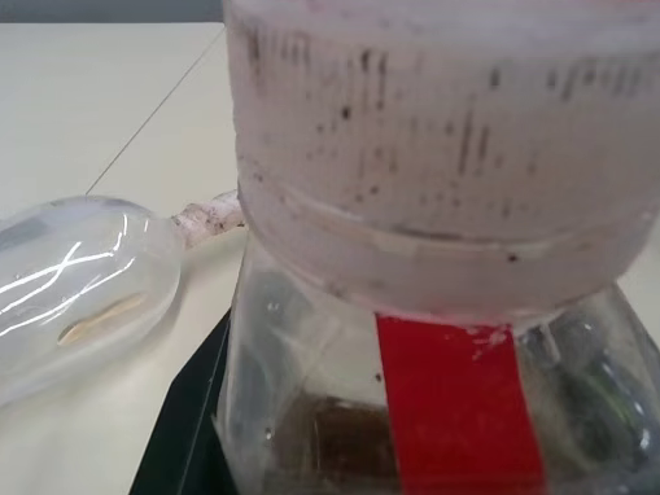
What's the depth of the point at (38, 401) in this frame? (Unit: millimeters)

213

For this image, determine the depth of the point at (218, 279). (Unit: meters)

0.258

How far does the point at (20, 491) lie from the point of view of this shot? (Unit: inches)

7.3

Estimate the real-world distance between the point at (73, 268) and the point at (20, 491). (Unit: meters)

0.083

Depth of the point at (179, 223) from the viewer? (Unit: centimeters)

24.3

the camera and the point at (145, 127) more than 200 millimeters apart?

Yes

